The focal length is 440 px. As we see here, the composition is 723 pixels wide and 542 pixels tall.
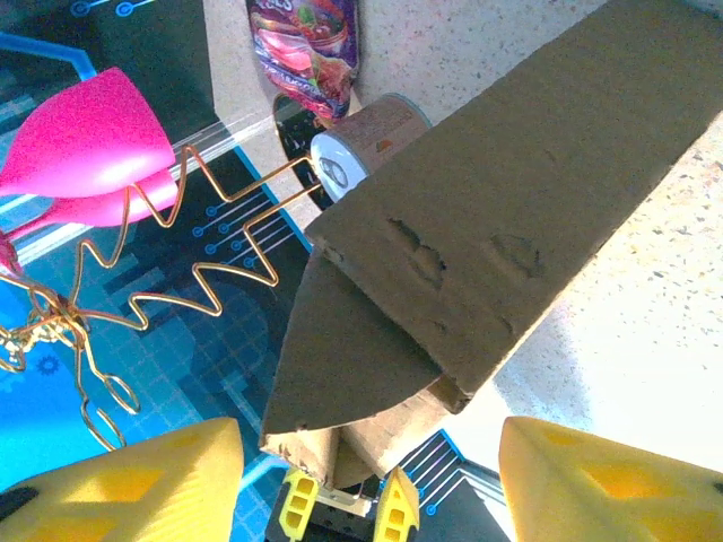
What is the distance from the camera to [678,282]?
221 mm

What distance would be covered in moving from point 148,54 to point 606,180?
22.20 inches

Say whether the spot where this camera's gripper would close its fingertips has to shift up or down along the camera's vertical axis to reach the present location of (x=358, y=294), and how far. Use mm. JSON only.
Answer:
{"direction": "up", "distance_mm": 30}

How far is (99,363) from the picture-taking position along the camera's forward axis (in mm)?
683

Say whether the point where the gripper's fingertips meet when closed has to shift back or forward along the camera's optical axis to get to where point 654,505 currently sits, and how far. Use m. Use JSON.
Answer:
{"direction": "back", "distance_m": 0.035}

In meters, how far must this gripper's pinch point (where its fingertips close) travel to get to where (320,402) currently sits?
0.014

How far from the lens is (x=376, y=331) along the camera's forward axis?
0.342 ft

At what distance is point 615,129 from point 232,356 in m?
0.697

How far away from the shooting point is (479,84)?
24.9cm

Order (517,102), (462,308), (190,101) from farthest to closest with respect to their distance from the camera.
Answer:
(190,101), (517,102), (462,308)

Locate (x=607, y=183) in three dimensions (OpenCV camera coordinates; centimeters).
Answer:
(6.6, -2.5, 11.9)

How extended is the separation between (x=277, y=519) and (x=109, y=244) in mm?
584

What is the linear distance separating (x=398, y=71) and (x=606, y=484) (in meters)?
0.286

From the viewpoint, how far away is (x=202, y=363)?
2.368 ft

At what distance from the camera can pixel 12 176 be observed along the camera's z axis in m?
0.317

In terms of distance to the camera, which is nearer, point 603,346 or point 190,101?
point 603,346

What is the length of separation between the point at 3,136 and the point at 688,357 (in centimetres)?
66.7

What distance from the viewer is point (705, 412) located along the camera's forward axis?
256 millimetres

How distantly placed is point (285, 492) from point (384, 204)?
0.258 meters

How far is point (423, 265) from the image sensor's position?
0.106 m

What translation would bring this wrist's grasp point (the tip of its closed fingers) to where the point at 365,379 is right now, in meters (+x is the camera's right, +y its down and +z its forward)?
(-0.001, -0.011, 0.008)

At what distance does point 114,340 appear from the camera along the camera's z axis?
69.3 cm

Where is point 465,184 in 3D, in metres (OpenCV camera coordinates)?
(0.027, -0.024, 0.117)

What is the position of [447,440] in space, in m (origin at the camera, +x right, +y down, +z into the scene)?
(0.154, 0.301, 0.802)

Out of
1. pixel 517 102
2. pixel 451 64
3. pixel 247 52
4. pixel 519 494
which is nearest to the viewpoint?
pixel 519 494

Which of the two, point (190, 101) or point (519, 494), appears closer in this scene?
point (519, 494)

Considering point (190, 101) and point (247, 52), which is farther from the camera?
point (190, 101)
